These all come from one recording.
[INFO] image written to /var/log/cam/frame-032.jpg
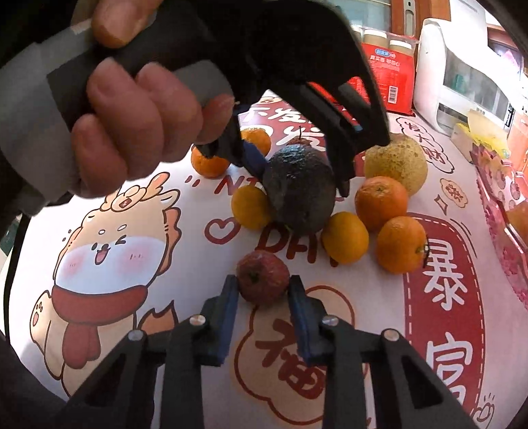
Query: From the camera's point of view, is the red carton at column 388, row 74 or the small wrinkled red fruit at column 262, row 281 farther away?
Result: the red carton
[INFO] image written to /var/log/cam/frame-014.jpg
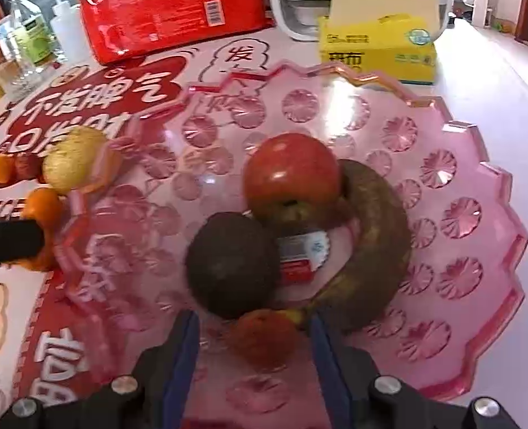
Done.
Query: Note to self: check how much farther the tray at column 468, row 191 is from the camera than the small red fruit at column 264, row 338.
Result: 3.3 cm
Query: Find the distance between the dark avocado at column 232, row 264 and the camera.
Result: 17.8 cm
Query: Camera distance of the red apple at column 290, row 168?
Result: 20.5 cm
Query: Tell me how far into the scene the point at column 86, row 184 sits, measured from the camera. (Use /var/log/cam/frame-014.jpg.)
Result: 21.1 cm
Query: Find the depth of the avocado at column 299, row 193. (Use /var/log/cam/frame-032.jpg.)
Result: 12.8 cm
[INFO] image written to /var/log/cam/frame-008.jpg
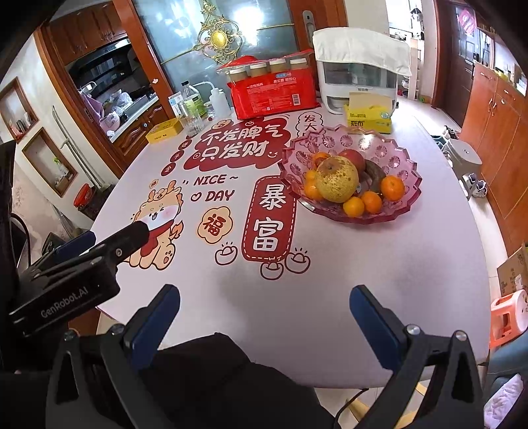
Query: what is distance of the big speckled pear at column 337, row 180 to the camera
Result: 26.4 cm
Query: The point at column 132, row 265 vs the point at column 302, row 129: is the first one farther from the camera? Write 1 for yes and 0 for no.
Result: 0
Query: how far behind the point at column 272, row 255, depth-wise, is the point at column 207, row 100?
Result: 37.0 cm
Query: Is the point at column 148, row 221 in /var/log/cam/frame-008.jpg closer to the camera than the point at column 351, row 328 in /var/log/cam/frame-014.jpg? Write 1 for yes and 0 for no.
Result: 0
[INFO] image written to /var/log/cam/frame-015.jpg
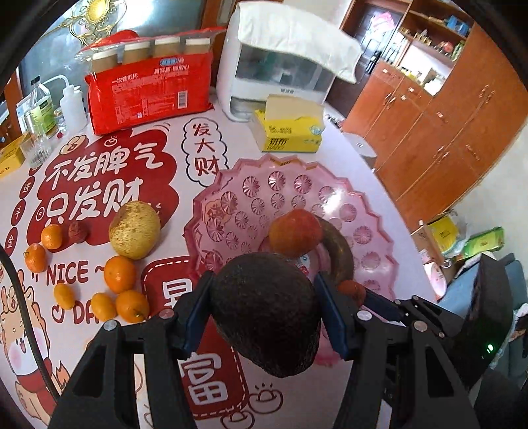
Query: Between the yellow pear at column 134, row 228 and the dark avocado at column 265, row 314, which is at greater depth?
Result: the yellow pear
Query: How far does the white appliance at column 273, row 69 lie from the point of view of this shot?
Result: 33.4 cm
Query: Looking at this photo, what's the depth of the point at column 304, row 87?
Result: 38.4 cm
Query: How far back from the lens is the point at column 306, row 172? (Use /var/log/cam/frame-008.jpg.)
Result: 39.8 cm
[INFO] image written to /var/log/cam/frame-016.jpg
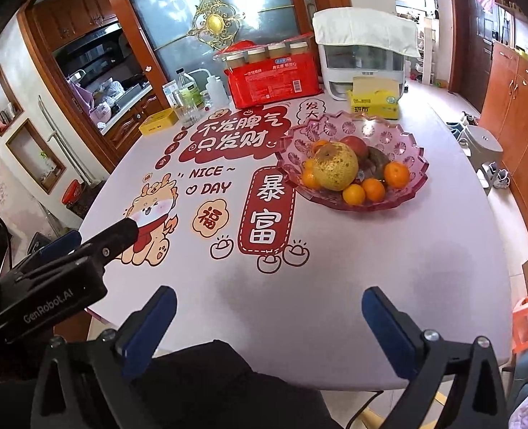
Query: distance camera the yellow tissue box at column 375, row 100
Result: 46.4 cm
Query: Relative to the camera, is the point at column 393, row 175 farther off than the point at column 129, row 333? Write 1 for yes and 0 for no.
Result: 1
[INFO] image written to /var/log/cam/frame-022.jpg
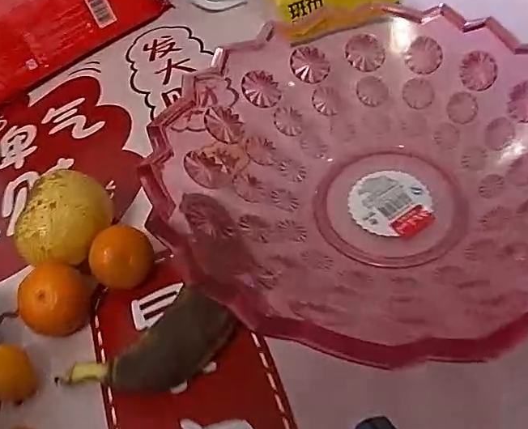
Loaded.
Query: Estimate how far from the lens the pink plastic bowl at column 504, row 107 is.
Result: 30.1 cm
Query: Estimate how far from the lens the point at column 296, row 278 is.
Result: 24.8 cm
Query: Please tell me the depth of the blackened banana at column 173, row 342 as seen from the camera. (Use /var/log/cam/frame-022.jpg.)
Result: 24.5 cm
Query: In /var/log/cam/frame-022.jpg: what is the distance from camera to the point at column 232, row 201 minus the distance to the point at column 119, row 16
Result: -24.1 cm
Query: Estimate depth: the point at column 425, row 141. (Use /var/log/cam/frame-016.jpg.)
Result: 41.3 cm
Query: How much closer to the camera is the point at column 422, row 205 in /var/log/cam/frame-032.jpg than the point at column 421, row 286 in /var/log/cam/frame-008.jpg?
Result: 7.3 cm
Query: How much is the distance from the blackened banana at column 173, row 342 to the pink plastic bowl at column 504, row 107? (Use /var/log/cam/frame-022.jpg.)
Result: 25.9 cm
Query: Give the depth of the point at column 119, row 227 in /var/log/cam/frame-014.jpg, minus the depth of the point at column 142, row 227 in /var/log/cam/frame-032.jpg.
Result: 3.5 cm
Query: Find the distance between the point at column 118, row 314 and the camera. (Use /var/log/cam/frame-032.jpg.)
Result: 11.8 cm
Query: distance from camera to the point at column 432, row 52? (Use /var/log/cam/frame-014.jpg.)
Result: 32.1 cm
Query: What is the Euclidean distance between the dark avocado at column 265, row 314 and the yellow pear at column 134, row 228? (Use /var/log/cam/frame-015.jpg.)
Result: 18.5 cm
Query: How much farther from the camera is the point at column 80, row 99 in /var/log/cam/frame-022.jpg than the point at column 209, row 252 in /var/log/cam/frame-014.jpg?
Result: 29.2 cm
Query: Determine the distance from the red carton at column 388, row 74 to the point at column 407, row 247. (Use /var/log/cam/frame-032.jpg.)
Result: 42.3 cm
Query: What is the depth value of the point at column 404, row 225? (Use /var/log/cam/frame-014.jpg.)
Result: 19.2 cm
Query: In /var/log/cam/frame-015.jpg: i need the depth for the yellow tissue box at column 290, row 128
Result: 36.9 cm
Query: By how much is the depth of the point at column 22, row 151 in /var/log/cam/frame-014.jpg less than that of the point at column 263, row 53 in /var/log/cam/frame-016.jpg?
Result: 16.4 cm
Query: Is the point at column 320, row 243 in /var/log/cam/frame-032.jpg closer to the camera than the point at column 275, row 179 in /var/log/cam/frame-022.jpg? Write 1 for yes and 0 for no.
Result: 1
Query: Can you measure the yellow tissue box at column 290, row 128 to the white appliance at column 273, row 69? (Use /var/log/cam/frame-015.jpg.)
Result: 14.1 cm
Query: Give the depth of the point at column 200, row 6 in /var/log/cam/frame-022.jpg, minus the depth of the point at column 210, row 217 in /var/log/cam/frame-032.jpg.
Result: 36.7 cm
